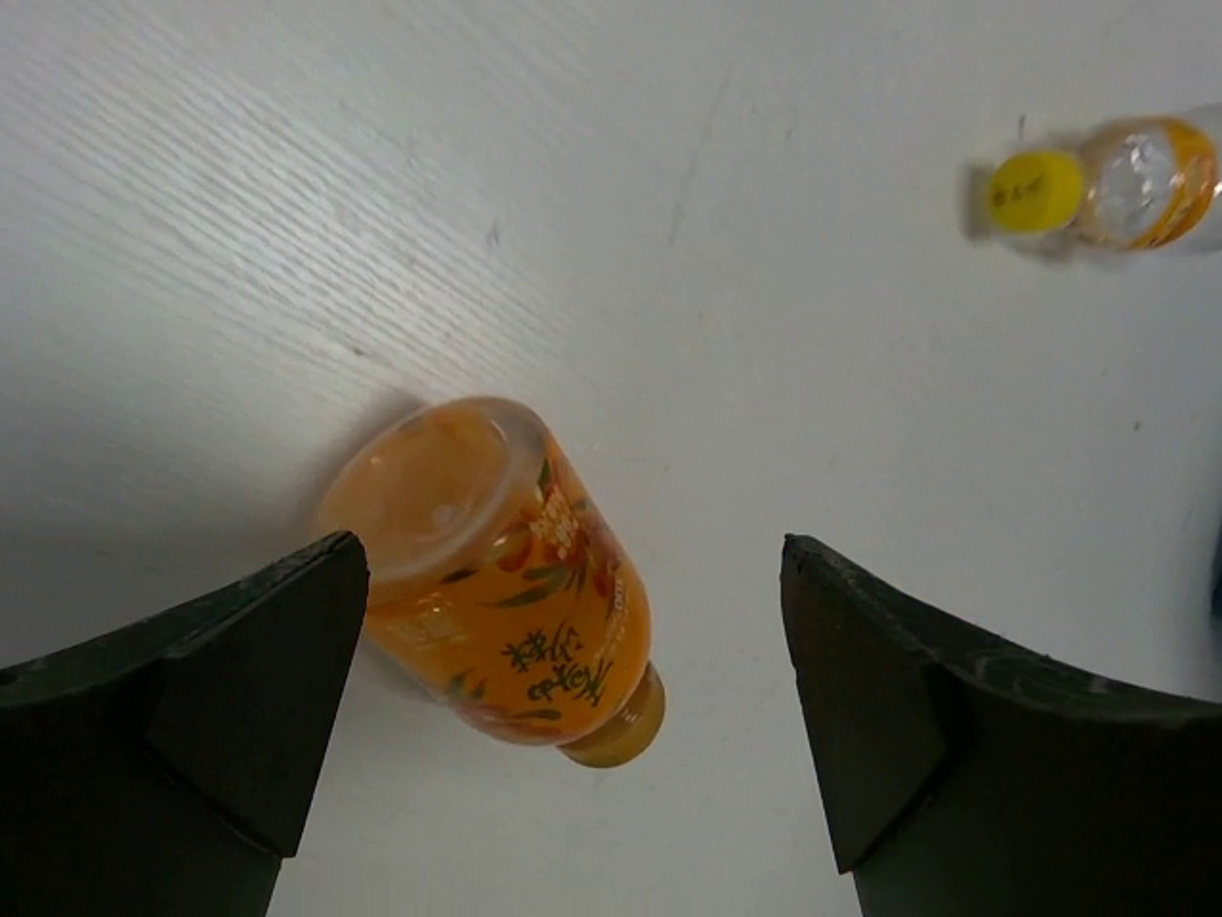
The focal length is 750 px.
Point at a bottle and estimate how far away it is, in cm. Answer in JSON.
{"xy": [506, 597], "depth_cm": 15.6}
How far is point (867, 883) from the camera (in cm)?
9.9
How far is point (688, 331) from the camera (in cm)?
25.7
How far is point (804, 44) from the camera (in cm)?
26.1
